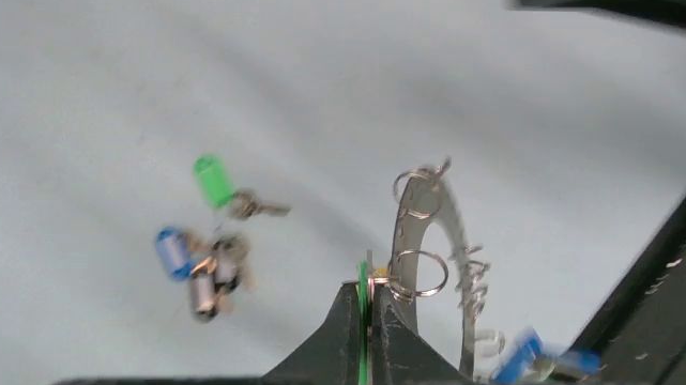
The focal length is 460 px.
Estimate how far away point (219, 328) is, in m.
0.42
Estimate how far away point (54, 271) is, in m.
0.42
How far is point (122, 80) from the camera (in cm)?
41.1
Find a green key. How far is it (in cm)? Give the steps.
Position in the image: (217, 186)
Opposite edges: (201, 156), (225, 204)
Size in pixels = √((225 − 201)² + (204 − 156)²) = 54 px
Real size ≈ 4.8 cm
Depth = focal length × real size ÷ size in pixels = 460 × 4.8 ÷ 54 = 40.9 cm
